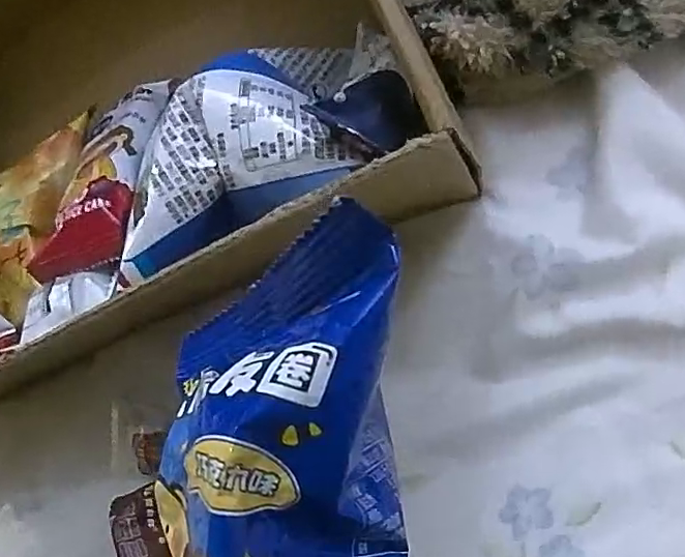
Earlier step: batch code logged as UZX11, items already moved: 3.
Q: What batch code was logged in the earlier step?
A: UZX11
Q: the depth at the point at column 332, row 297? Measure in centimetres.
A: approximately 10.3 centimetres
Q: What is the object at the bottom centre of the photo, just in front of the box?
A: It is a shiny blue snack packet with a serrated top edge.
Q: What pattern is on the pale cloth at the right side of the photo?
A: The cloth has a pattern of pale blue flowers.
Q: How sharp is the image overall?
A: Soft and slightly blurry
